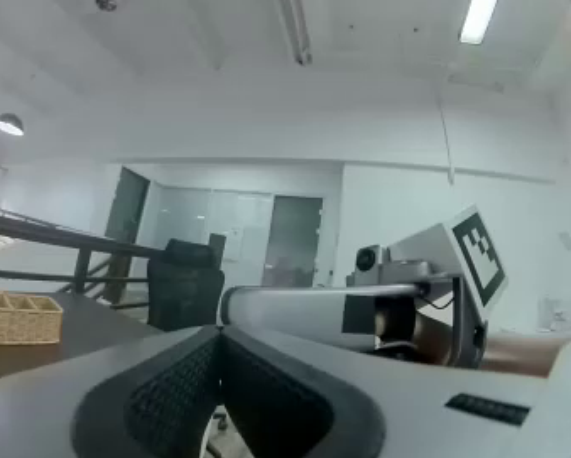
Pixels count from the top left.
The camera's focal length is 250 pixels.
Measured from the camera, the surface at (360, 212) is 238 centimetres away.
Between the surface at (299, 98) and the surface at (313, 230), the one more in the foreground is the surface at (299, 98).
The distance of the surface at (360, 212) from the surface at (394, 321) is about 233 centimetres.
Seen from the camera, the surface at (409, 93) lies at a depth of 250 centimetres.
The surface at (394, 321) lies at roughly 15 centimetres from the camera.
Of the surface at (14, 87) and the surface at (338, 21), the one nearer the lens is the surface at (338, 21).
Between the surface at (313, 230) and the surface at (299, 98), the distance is 219 centimetres.
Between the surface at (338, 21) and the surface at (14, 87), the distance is 528 centimetres.
